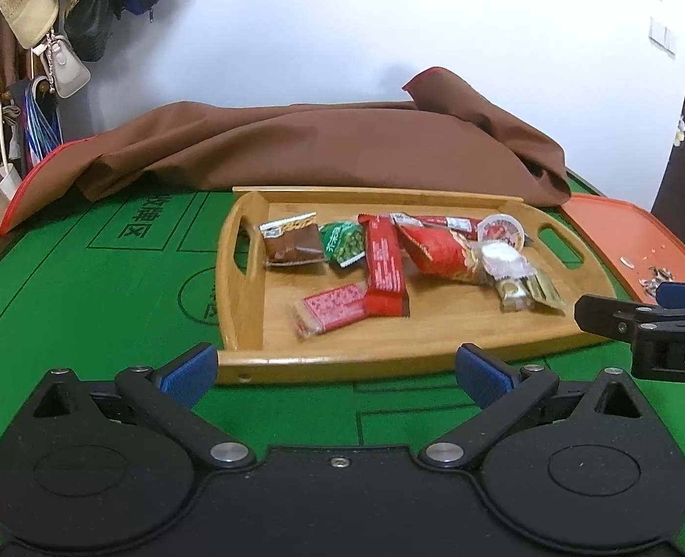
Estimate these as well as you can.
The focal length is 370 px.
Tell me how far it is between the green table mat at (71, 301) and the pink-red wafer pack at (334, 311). About 0.233 meters, straight-line.
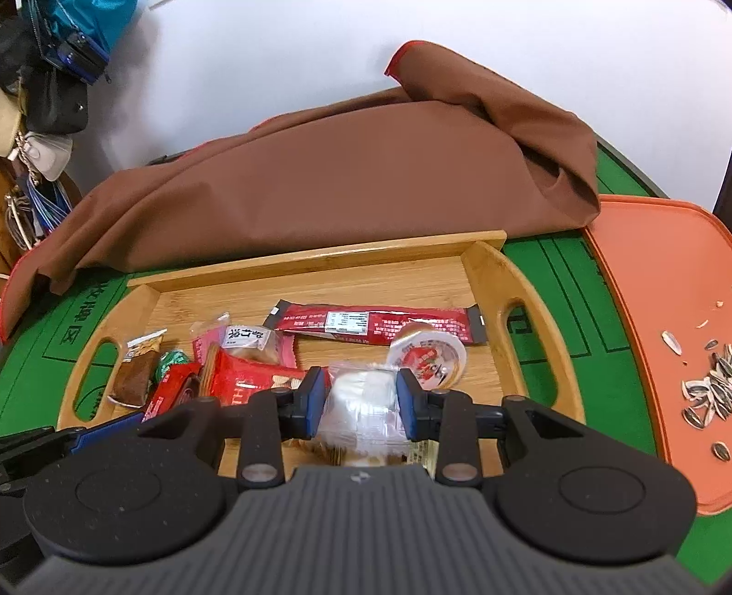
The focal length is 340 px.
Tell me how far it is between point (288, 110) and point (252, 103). About 0.093 meters, straight-line.
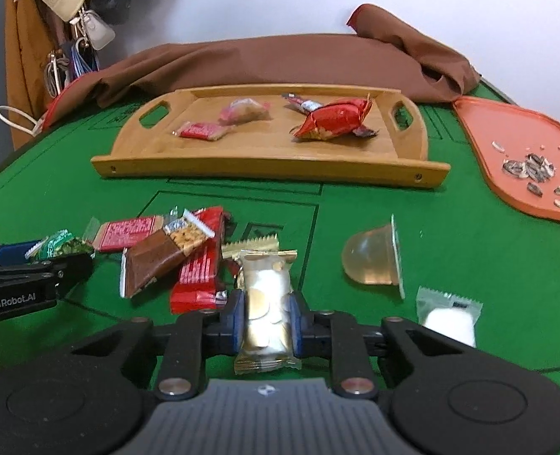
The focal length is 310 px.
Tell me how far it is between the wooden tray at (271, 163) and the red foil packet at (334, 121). About 0.089 meters, straight-line.
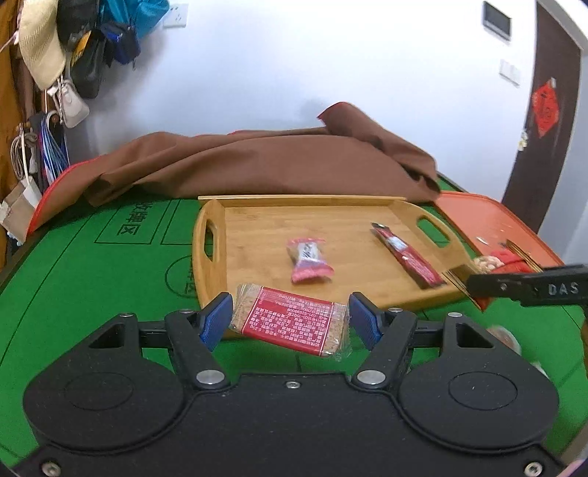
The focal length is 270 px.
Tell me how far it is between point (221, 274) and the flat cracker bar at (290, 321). About 0.162 meters, straight-line.
